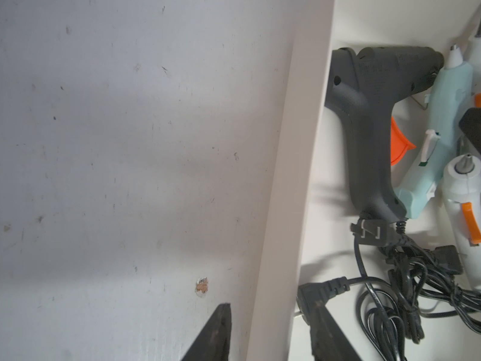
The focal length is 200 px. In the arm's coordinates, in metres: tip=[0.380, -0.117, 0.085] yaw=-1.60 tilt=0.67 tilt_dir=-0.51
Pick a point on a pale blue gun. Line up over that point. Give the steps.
Pale blue gun: pixel (448, 103)
Spot straight below the gripper: (222, 266)
Offset right in the picture ~ 0.190 m
Offset up in the picture ~ 0.128 m
Picture right, in the arm's axes = (cos(yaw), sin(yaw)) = (cos(-1.60), sin(-1.60)) = (-0.029, -1.000)
Picture up, in the arm's axes = (-sin(yaw), cos(yaw)) = (1.000, -0.029)
Move = offset right * picture right + offset up * picture up = 0.190 * (-0.029, -1.000) + 0.128 * (1.000, -0.029) = (0.122, -0.194) m
Goal = tip + move = (0.380, -0.117) + (0.122, -0.194) = (0.502, -0.311) m
Length of the move = sqrt(0.122**2 + (-0.194)**2) = 0.229 m
Lined up before the move (within 0.02 m)? 0.229 >= 0.02, so no
